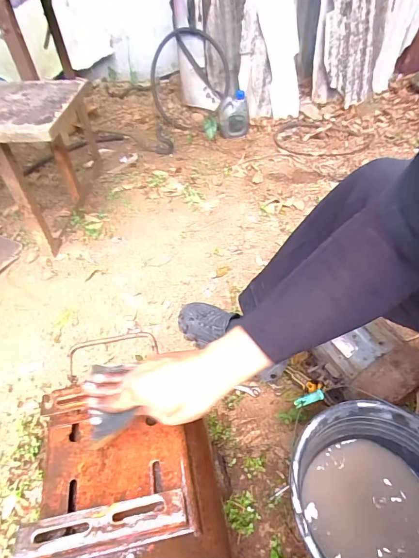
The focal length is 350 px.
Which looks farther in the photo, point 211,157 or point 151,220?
point 211,157

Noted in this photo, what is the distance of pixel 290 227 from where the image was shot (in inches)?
46.66

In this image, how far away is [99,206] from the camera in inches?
50.73

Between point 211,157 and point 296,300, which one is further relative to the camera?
point 211,157

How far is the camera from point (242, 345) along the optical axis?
37.9cm

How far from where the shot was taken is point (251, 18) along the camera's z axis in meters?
1.522

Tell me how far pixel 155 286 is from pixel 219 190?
50.1 centimetres

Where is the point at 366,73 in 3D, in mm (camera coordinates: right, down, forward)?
(674, -870, 1605)

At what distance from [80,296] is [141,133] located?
0.952 meters

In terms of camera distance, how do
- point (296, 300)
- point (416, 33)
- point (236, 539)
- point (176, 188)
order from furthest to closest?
point (416, 33), point (176, 188), point (236, 539), point (296, 300)

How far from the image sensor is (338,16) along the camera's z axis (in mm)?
1462

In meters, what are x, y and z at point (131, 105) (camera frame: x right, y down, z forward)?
(-0.374, -0.819, 1.797)

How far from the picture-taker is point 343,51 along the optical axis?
1549 mm

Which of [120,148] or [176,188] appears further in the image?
[120,148]

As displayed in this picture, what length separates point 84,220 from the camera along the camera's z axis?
1231 millimetres

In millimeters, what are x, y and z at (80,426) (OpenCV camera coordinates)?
(-165, 191, 441)

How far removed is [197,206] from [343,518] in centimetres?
102.7

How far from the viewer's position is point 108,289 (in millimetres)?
1037

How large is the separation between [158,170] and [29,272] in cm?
66.1

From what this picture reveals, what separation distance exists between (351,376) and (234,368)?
39.5 centimetres

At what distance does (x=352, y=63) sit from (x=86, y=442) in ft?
5.794

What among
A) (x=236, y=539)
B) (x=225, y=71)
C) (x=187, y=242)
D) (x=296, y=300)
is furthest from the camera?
(x=225, y=71)

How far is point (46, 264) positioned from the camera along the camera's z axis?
1102 mm
